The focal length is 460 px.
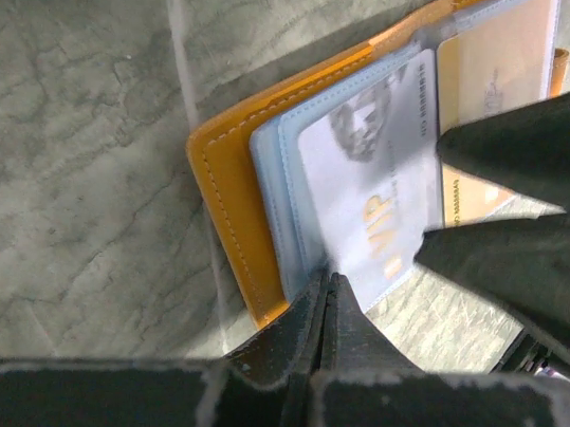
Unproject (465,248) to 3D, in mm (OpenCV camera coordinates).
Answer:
(46, 9, 111)

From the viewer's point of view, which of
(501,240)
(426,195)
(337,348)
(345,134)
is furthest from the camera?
(426,195)

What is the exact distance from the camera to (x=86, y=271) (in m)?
0.108

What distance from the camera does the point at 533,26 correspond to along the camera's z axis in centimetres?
15.8

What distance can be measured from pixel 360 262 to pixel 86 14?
10.6 cm

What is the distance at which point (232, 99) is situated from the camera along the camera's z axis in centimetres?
11.2

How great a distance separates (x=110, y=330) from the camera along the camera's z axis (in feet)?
0.385

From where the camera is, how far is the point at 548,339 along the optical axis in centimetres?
11.4

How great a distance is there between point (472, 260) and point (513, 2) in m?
0.097

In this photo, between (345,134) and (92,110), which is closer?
(92,110)

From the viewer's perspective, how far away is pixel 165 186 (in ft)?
0.365

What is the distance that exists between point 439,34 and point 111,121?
0.098 metres

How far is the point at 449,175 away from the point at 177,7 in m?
0.113

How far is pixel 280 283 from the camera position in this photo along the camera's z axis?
14.0 centimetres

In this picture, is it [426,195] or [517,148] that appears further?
[426,195]

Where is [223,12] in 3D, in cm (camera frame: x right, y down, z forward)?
(-1.3, -4.4, 10.3)

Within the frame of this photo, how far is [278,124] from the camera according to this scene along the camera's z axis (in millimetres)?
113

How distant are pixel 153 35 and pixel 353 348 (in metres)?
0.073

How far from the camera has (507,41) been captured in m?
0.153

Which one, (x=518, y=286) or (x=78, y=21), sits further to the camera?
(x=518, y=286)

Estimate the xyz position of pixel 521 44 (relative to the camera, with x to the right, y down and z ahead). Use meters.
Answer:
(0.086, -0.062, 0.158)

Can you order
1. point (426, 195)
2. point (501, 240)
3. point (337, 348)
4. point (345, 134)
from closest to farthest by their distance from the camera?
point (337, 348) → point (501, 240) → point (345, 134) → point (426, 195)

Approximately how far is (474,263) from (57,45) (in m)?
0.102
